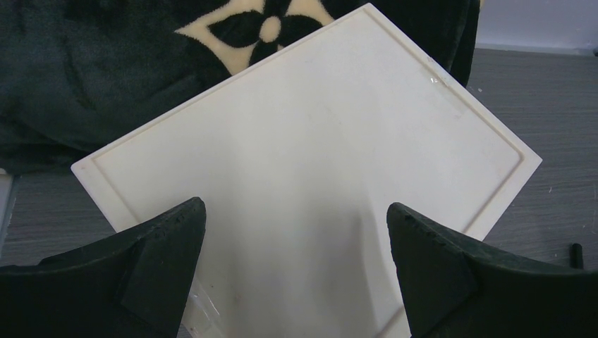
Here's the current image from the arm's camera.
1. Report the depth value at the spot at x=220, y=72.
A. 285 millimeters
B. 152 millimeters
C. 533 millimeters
A
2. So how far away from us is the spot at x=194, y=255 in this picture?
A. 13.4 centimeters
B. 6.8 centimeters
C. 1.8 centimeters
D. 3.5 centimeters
A
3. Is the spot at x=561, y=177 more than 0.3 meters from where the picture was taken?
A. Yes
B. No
A
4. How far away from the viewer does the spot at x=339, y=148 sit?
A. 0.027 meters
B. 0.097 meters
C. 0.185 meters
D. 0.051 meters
C
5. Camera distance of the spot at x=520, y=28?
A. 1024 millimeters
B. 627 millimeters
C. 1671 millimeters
B
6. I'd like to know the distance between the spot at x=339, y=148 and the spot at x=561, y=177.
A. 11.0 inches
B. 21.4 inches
B
